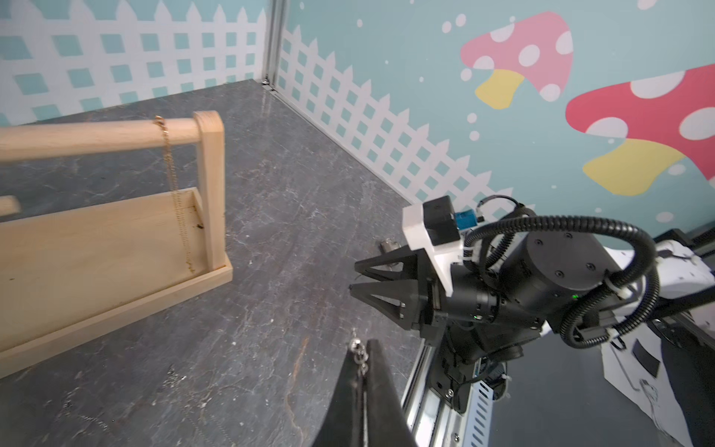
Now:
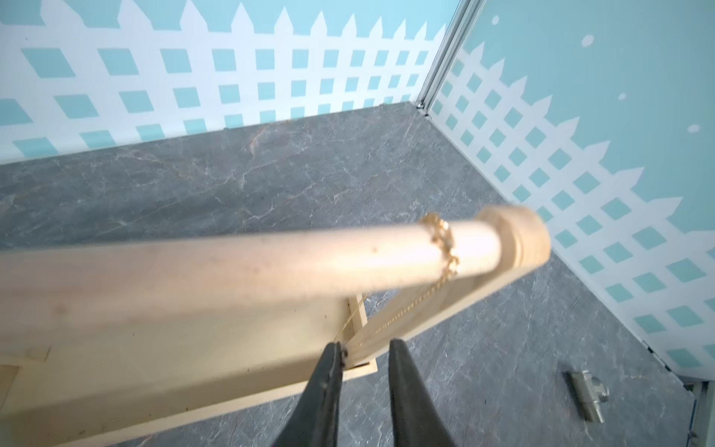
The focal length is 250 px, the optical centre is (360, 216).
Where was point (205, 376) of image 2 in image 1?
[77, 316]
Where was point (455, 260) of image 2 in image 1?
[166, 129]
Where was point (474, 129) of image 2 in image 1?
[313, 97]
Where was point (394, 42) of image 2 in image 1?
[216, 24]
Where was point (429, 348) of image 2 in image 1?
[281, 253]
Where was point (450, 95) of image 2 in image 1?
[289, 71]
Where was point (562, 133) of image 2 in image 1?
[365, 91]
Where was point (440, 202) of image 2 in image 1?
[287, 157]
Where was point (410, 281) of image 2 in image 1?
[142, 138]
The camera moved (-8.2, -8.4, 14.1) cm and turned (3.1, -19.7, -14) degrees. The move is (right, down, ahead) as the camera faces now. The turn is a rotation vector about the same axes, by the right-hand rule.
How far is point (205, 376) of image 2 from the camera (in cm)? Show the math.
Same point in image 1: (77, 316)
Lens distortion: small, but non-square pixels can throw off triangulation
Estimated depth ≈ 23.4 cm
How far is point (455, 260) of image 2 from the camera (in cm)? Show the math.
Same point in image 1: (166, 129)
Lens distortion: small
Corrected for the turn = (166, 129) rotated by (-3.1, 19.7, 14) degrees = (299, 129)
Parallax in x = 299 − 455 = -156 px
Pixels from centre = 299 − 360 = -61 px
Depth = (focal length × move right − pixels from centre × move ahead) / parallax = (250 × (-8.2) − (-61) × 14.1) / (-156) = (-2050 − (-860.1)) / (-156) = -1189.9 / (-156) = 7.6 cm
